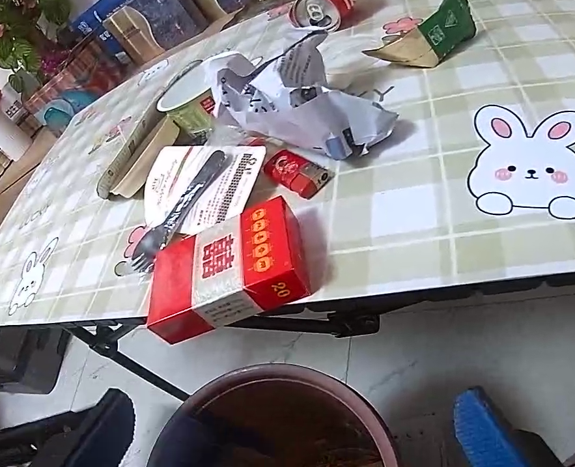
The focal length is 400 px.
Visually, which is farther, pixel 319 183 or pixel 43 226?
pixel 43 226

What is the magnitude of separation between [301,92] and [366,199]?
7.2 cm

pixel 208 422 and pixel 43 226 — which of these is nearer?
pixel 208 422

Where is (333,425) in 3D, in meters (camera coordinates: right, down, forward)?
(0.055, 0.230, 0.442)

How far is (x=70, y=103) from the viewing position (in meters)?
0.843

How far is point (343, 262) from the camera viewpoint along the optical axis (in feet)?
0.666

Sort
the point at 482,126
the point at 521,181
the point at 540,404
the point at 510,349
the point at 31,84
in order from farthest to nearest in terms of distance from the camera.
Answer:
the point at 31,84 > the point at 510,349 > the point at 540,404 > the point at 482,126 > the point at 521,181

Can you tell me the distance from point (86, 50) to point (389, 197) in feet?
3.088

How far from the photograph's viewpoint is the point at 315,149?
9.62 inches

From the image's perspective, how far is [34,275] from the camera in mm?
386

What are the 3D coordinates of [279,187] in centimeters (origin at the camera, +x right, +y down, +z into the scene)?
(-0.5, -3.0, 26.5)

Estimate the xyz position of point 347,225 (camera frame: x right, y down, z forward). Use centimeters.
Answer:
(3.3, -0.5, 21.8)

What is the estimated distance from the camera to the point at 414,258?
18.5 cm

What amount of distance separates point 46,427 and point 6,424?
1350 millimetres

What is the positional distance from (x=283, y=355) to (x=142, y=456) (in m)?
0.407

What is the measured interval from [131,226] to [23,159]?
1103 millimetres

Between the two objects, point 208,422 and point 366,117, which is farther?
point 208,422

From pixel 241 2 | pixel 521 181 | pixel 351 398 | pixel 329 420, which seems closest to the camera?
pixel 521 181

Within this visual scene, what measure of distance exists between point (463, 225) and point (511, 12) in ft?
0.897

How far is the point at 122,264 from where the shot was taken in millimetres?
302

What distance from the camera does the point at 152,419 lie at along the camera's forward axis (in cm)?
80.8

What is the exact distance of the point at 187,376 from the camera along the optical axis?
837 millimetres

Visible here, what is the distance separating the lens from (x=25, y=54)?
3.084 ft
